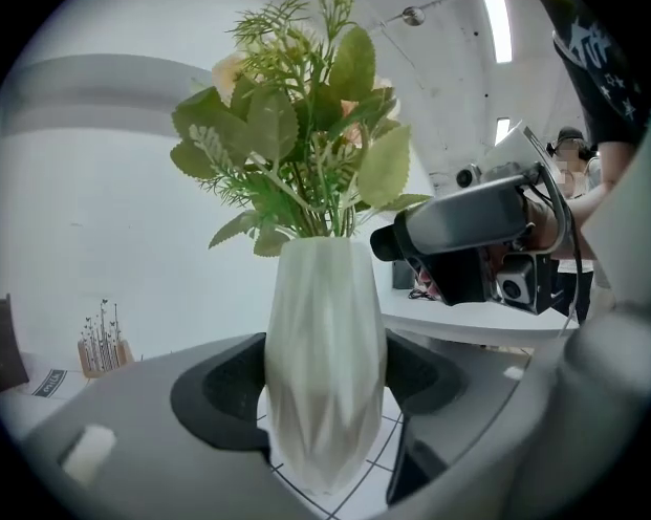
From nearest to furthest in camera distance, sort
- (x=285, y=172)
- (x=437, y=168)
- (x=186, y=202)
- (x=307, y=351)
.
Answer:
(x=307, y=351), (x=285, y=172), (x=186, y=202), (x=437, y=168)

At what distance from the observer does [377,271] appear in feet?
3.62

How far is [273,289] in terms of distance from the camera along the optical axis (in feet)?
1.72

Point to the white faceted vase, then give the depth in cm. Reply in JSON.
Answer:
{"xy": [324, 349], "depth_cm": 5.8}

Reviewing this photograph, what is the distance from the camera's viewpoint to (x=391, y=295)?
3.330ft

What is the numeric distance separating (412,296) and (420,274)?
0.91 m

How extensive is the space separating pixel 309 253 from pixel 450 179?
181.36 inches

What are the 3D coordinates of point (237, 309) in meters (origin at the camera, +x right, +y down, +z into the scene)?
(-0.267, 0.152, 0.436)

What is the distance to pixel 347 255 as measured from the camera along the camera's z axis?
0.225ft

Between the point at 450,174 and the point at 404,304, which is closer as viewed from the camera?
the point at 404,304

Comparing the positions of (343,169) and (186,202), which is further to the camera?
(186,202)

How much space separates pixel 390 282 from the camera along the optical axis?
1.26 metres

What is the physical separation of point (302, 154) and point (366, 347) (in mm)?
102

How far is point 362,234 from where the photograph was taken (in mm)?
948

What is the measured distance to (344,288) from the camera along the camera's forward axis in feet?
0.21

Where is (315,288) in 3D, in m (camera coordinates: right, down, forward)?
(-0.004, 0.012, 0.064)

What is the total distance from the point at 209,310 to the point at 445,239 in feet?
1.70

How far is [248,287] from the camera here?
467 mm
